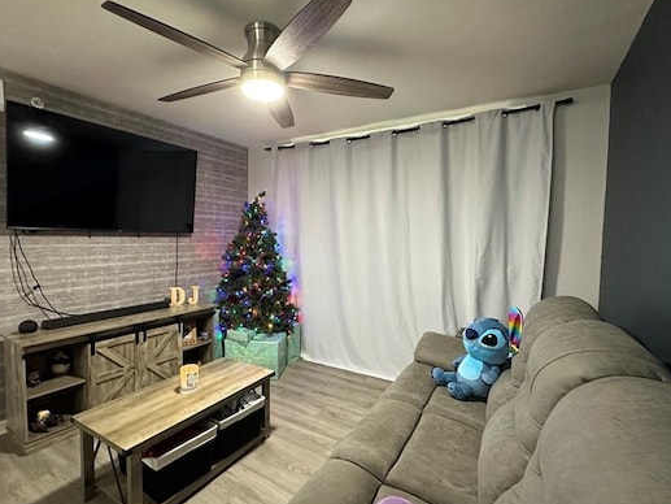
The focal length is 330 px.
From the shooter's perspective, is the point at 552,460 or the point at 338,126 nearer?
the point at 552,460

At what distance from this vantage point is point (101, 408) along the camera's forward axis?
5.38ft

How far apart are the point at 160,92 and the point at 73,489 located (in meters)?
2.58

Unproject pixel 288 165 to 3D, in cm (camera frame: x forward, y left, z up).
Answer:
(366, 53, 96)

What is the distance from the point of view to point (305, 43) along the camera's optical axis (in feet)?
4.60

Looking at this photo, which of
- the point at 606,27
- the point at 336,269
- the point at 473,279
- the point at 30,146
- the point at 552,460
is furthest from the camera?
the point at 336,269

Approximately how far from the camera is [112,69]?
2095 millimetres

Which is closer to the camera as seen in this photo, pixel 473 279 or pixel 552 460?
pixel 552 460

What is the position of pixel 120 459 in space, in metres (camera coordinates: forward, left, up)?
(1.61, 1.09, -1.05)

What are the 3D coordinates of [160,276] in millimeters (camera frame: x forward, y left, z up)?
(3134, 1714, -236)

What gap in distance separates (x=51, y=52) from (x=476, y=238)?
319 centimetres

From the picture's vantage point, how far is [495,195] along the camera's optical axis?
272 centimetres

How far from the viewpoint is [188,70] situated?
209 cm

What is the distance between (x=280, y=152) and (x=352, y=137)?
878 mm

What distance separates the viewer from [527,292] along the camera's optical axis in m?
2.65

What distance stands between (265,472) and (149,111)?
2.97 metres

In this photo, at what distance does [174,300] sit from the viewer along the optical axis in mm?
3079

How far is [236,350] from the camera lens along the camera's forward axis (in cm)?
321

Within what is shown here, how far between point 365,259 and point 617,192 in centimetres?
192

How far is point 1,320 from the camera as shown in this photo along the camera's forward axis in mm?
2111

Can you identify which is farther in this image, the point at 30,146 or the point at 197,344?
the point at 197,344

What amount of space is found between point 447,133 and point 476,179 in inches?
19.4

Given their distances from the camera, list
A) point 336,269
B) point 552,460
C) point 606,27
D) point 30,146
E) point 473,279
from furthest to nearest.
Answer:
point 336,269 → point 473,279 → point 30,146 → point 606,27 → point 552,460
